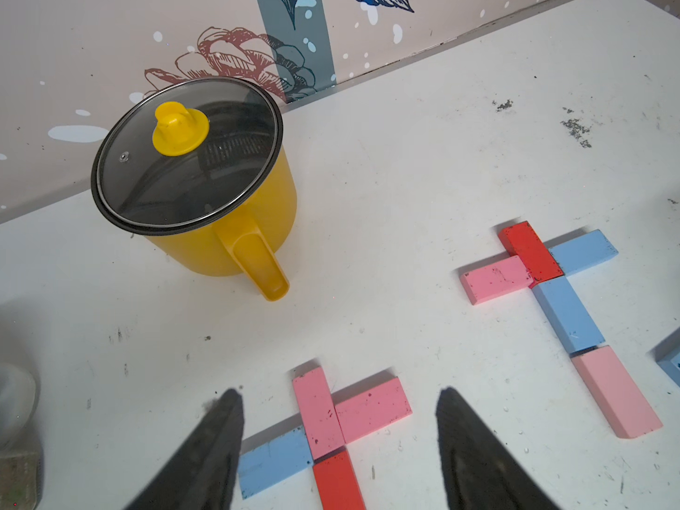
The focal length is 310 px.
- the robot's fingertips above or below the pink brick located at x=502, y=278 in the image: Below
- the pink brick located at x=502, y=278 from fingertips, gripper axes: Right: 16 cm, then down: 10 cm, then forward: 19 cm
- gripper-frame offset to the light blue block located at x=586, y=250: Right: 25 cm, then down: 8 cm, then forward: 21 cm
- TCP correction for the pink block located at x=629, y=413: Right: 23 cm, then down: 15 cm
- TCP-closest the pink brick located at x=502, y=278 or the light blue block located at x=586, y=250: The pink brick
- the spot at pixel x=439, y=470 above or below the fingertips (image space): Below
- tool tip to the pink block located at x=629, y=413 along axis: 10 cm
